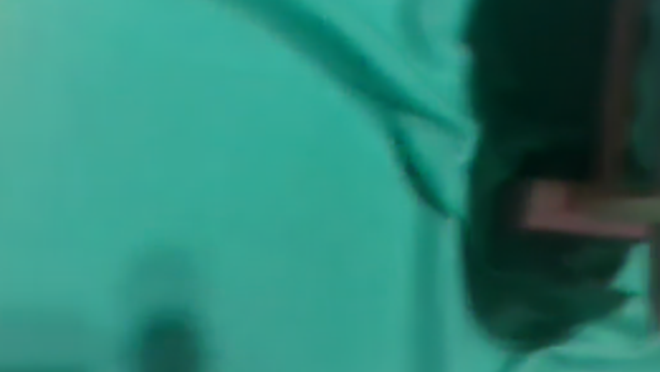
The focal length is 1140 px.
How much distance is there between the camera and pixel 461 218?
18.03 inches

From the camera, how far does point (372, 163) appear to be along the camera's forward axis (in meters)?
0.444

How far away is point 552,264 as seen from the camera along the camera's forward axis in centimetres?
47.6

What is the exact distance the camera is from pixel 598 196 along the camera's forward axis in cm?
46.9

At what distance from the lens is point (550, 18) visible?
0.472 m

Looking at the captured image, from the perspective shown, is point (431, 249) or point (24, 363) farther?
point (431, 249)

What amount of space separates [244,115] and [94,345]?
0.329ft

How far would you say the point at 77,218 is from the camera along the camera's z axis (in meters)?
0.399

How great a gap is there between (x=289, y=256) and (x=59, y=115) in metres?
0.102

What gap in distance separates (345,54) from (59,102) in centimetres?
11.0

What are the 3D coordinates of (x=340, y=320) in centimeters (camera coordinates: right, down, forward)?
(0.4, 5.1, 44.0)

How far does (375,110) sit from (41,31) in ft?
0.428

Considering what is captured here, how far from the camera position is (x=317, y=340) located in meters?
0.437

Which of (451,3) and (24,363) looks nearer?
(24,363)

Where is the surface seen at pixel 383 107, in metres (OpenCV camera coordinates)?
(0.020, -0.030, 0.443)

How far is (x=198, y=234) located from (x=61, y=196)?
0.172 ft

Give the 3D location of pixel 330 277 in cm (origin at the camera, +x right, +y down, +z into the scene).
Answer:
(0.0, 3.5, 43.8)

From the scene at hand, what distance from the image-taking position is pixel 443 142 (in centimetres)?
45.1

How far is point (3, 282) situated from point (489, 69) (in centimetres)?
20.6

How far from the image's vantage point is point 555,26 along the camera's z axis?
47.3cm

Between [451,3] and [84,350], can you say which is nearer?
[84,350]
